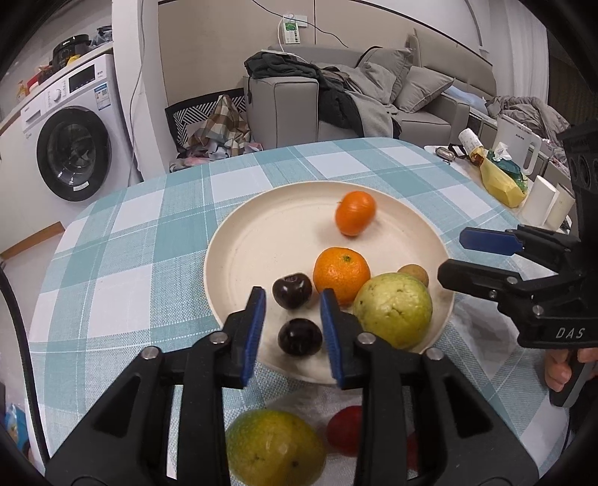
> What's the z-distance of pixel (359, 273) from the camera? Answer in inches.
5.6 in or so.
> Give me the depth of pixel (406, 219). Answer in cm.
That's 20.7 cm.
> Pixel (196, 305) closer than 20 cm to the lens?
yes
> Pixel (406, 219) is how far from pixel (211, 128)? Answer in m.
approx 1.339 m
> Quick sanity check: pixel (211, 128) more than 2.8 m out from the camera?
no
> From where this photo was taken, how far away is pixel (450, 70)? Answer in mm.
It's about 1361 mm away.
